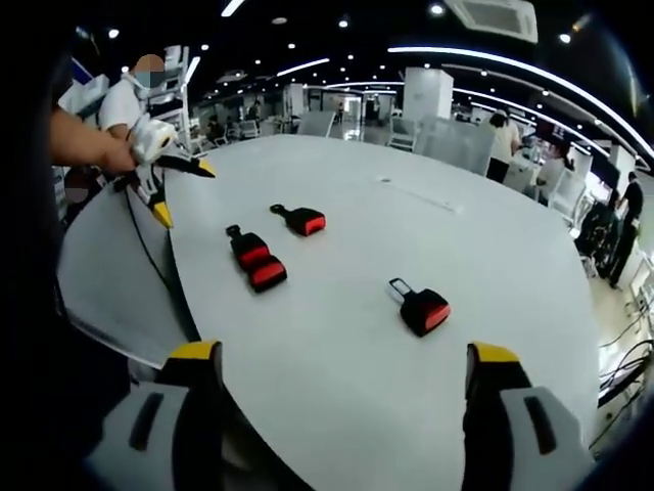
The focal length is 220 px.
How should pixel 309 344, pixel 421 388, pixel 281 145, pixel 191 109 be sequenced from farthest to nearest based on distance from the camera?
pixel 191 109
pixel 281 145
pixel 309 344
pixel 421 388

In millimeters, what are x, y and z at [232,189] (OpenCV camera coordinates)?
(-316, -188, 601)

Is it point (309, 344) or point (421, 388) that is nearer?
point (421, 388)

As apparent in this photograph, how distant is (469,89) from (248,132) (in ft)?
20.709

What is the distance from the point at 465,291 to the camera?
0.281 metres

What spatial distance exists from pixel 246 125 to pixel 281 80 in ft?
8.301

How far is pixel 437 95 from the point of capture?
3.250 meters

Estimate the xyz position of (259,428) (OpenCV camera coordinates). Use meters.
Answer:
(-0.070, 0.165, 0.141)

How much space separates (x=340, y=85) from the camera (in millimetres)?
5591

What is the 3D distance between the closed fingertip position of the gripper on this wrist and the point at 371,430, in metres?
0.107

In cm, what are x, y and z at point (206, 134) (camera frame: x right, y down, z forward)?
(-312.5, -284.0, 407.8)

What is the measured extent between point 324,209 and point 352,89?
23.798ft

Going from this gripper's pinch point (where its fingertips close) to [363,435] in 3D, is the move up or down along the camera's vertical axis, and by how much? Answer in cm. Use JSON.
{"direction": "down", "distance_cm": 10.4}

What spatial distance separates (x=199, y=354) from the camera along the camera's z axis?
0.269 ft

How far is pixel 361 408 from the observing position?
0.533 feet

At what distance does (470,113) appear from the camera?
4.389 m

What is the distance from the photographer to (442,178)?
73.2 centimetres

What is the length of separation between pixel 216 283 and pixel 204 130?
18.872ft

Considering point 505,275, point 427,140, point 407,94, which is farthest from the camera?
point 407,94

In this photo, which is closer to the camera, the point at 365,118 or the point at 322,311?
the point at 322,311

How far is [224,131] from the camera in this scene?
425.3 centimetres

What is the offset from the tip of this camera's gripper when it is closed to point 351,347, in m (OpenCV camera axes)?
(0.014, 0.044, 0.094)

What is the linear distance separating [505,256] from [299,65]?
746.7cm

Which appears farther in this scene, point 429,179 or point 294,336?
point 429,179

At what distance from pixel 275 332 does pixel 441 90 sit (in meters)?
5.058

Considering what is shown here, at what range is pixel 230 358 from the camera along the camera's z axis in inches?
7.82

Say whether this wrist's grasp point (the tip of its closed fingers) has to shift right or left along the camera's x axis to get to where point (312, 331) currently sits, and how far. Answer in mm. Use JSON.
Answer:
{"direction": "left", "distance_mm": 29}
